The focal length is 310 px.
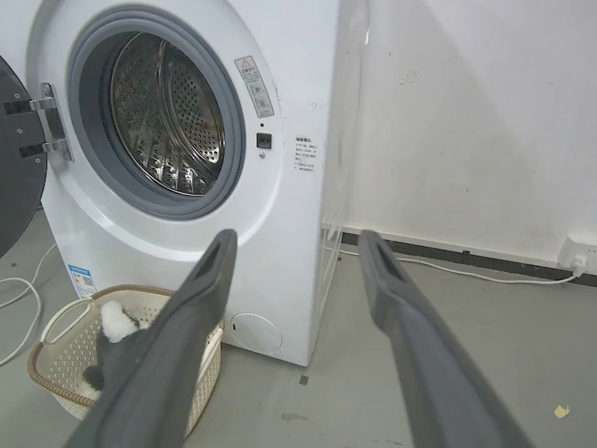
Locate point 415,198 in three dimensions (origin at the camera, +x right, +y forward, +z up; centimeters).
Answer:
(36.1, 95.3, 7.8)

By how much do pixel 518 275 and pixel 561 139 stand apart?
1.376 feet

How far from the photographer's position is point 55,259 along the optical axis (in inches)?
37.55

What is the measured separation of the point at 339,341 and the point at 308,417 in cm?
19.6

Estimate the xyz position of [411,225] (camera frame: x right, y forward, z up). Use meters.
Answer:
(0.363, 0.996, -0.005)

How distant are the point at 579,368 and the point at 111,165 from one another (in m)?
1.093

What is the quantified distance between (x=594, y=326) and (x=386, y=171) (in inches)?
26.82

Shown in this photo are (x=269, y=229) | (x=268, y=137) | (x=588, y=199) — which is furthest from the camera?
(x=588, y=199)

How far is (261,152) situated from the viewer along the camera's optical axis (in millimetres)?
454

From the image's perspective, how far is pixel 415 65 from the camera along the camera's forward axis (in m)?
0.793

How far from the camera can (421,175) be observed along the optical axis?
917mm

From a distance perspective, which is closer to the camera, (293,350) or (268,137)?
(268,137)

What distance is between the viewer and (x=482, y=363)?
26.57 inches

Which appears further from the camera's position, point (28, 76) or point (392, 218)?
point (392, 218)

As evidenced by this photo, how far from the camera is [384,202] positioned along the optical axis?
0.985 metres

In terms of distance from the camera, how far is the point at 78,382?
57.0 centimetres

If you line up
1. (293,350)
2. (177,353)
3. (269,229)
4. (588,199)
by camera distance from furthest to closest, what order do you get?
1. (588,199)
2. (293,350)
3. (269,229)
4. (177,353)

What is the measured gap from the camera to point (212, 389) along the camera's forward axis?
0.573 meters

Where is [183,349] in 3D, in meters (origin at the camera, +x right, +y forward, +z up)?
(-0.027, 0.070, -0.029)

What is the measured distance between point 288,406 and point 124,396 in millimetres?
623

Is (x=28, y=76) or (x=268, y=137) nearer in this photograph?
(x=268, y=137)

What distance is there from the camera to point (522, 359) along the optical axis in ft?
2.290

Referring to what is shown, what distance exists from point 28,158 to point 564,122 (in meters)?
1.182
